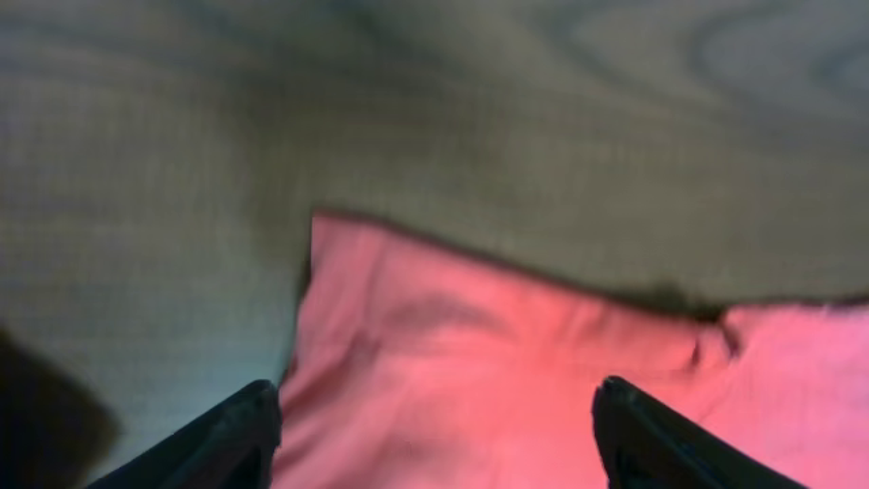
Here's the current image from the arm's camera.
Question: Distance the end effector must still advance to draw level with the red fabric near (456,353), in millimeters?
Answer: 100 millimeters

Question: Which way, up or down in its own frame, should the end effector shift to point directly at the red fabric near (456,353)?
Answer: Down

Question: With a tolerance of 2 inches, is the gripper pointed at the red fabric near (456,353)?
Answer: No

